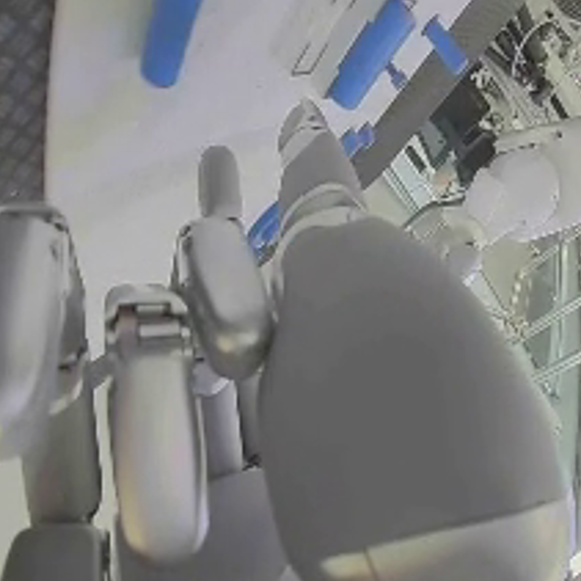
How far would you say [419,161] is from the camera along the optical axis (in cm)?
166.5

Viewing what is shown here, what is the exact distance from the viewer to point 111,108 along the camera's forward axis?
0.137m

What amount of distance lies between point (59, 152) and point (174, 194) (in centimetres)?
9.9

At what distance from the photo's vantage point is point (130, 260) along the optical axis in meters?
0.250

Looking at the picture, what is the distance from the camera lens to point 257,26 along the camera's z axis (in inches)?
6.14

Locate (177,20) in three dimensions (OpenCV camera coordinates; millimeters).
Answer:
(-39, -73, 110)

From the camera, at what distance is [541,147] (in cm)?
36.5

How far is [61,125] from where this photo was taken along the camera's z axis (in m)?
0.123

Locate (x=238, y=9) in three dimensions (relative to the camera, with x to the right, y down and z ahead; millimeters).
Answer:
(-23, -96, 139)

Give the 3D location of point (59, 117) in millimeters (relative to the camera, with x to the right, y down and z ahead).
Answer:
(-89, -51, 119)

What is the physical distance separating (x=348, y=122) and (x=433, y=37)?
0.107 metres

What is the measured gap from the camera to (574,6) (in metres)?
1.555

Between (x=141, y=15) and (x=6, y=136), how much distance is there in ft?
0.199

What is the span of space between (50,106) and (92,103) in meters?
0.018

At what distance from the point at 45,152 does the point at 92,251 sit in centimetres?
8.9

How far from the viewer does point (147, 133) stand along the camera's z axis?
165 millimetres

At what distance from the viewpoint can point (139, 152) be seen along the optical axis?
17.3cm
